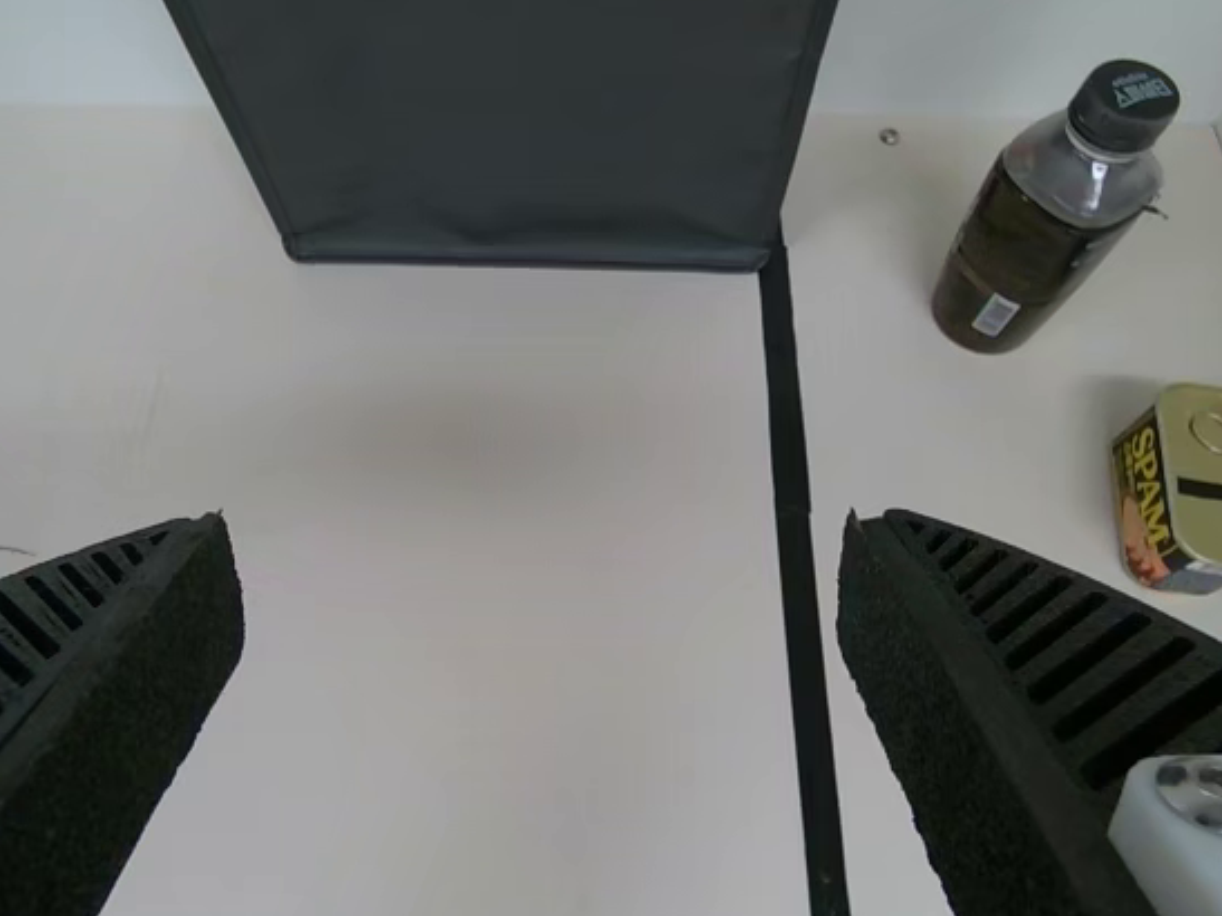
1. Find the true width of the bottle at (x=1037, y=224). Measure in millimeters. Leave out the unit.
72
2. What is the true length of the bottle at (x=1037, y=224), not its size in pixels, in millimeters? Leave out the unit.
166
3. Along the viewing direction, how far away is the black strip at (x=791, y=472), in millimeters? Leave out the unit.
483
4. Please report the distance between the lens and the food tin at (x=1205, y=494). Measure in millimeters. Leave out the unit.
430
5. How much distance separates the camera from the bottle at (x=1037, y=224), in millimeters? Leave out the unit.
427
